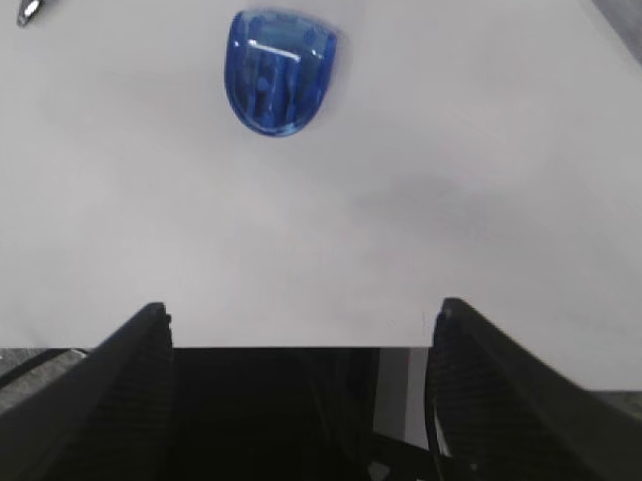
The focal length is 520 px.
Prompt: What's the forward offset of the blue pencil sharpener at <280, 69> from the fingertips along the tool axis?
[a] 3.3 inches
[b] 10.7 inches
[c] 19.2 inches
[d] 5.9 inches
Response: a

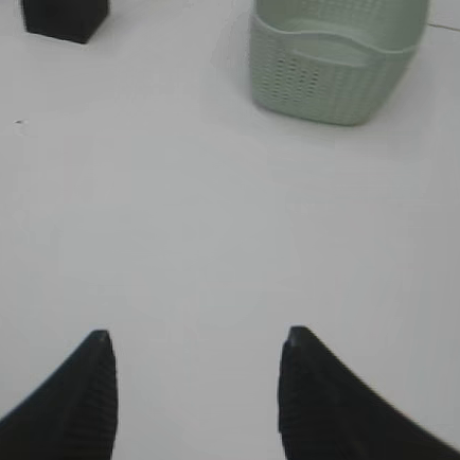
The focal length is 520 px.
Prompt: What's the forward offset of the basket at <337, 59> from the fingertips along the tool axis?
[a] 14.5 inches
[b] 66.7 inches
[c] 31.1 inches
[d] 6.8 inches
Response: a

